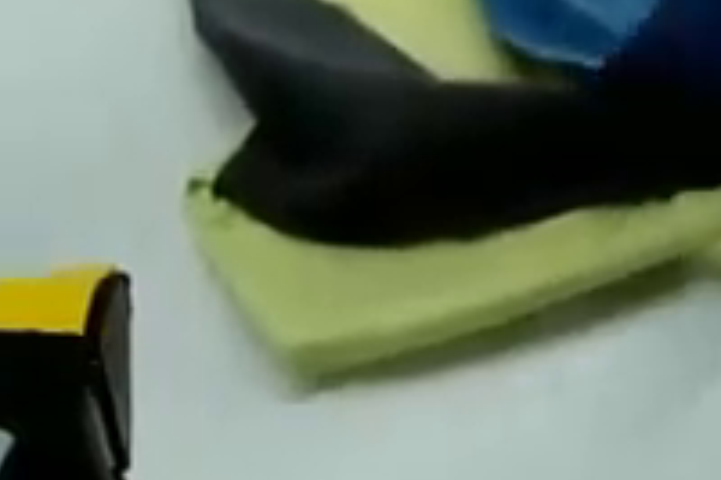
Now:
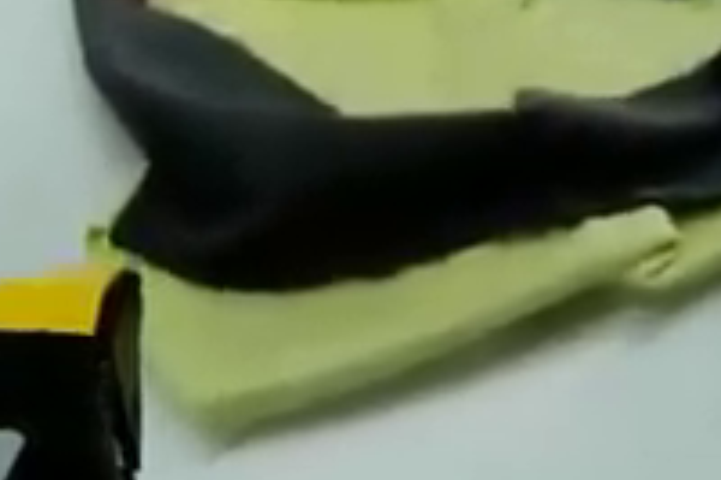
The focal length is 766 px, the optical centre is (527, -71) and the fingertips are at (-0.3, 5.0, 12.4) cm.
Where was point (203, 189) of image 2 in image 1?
[305, 146]
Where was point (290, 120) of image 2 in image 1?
[391, 85]
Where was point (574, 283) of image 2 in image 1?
[658, 253]
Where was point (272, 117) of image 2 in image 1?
[374, 80]
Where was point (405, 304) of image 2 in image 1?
[492, 266]
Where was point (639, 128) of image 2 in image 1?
out of view
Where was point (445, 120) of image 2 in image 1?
[539, 92]
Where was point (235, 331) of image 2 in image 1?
[327, 282]
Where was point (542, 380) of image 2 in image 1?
[620, 347]
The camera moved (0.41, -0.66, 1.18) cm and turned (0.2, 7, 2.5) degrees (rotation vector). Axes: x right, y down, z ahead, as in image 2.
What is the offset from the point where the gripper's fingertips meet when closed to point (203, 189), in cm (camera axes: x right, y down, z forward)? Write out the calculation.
Same point in image 1: (305, 146)
Lens distortion: too large to triangulate
Depth: about 23.4 cm
Right of the camera: about -11.1 cm
Down from the camera: about 8.9 cm
Offset = (right, down, depth) - fingertips = (-11.1, 8.9, 23.4) - (-0.3, 5.0, 12.4) = (-10.8, 3.9, 11.0) cm
Between the fingers? no
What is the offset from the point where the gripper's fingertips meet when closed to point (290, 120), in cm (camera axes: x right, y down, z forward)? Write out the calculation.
Same point in image 1: (391, 85)
Lens distortion: too large to triangulate
Depth: about 24.3 cm
Right of the camera: about -8.0 cm
Down from the camera: about 6.4 cm
Offset = (right, down, depth) - fingertips = (-8.0, 6.4, 24.3) - (-0.3, 5.0, 12.4) = (-7.7, 1.4, 11.9) cm
Between the fingers? no
